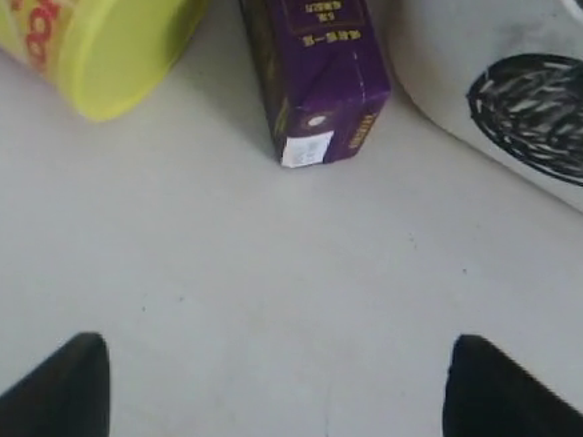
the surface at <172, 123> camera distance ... 243 millimeters
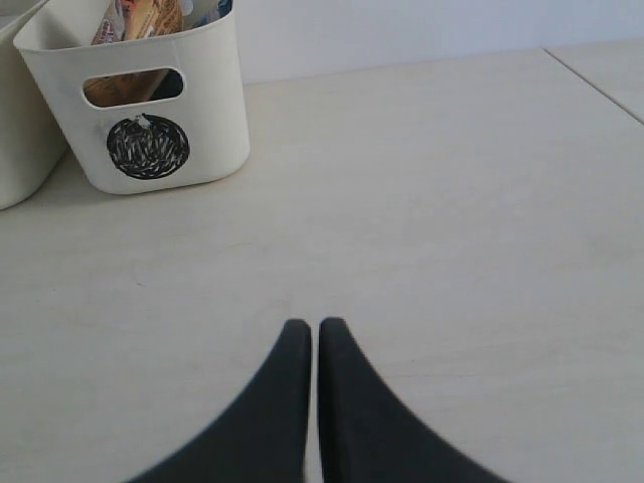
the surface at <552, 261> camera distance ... 360 millimeters
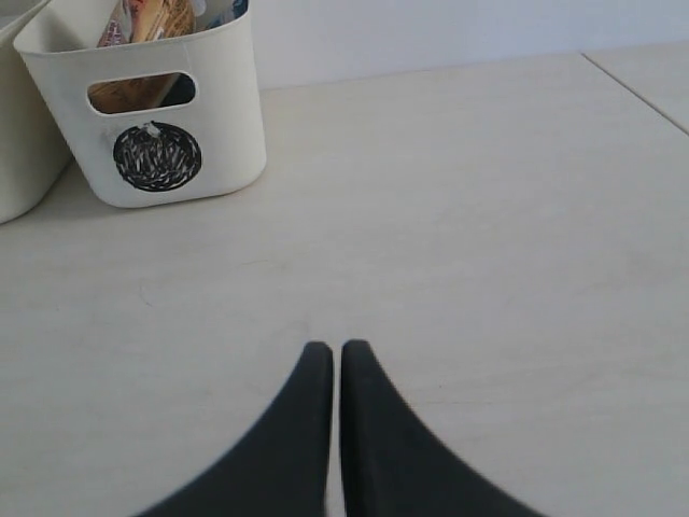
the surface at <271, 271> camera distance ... 391 millimeters
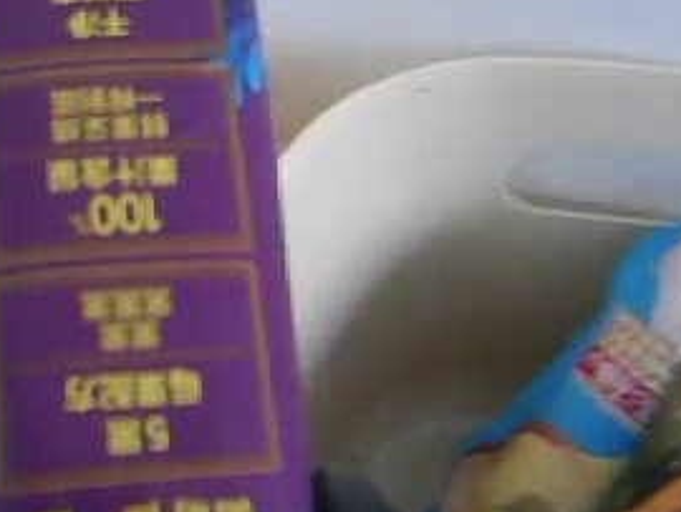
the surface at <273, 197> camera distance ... 103 millimeters
